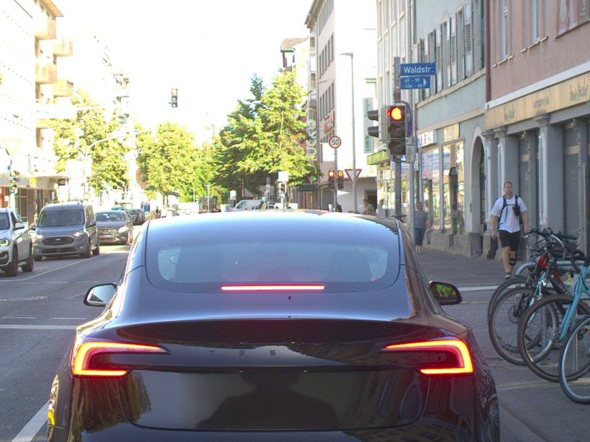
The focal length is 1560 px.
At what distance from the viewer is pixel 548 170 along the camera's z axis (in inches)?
1384

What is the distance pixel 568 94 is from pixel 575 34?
1249 millimetres

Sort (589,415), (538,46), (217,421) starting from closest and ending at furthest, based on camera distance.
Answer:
1. (217,421)
2. (589,415)
3. (538,46)

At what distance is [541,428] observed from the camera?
10141 millimetres

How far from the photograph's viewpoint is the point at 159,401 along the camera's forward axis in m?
5.74

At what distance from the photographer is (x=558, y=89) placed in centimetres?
3266

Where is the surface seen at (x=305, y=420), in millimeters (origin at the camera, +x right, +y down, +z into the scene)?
(39, 730, 5735)

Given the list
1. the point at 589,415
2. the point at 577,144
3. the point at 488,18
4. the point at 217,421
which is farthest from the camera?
the point at 488,18

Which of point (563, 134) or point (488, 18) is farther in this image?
point (488, 18)

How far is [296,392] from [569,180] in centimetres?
2729

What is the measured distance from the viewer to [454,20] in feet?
160

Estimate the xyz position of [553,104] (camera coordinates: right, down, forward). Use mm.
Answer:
(5458, -2431, 32864)

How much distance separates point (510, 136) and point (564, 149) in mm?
6511

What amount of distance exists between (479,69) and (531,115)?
814cm

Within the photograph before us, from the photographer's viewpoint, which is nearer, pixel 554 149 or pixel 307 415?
pixel 307 415

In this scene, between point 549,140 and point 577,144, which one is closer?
point 577,144

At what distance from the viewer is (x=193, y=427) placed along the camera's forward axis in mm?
5731

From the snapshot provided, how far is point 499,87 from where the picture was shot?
40.3 meters

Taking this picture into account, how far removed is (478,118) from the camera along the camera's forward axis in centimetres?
4396

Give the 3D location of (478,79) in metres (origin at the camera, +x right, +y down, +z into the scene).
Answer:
(5.18, -3.98, 44.01)

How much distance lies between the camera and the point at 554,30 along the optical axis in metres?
33.1

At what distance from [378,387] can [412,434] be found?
214mm

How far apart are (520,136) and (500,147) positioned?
197 centimetres
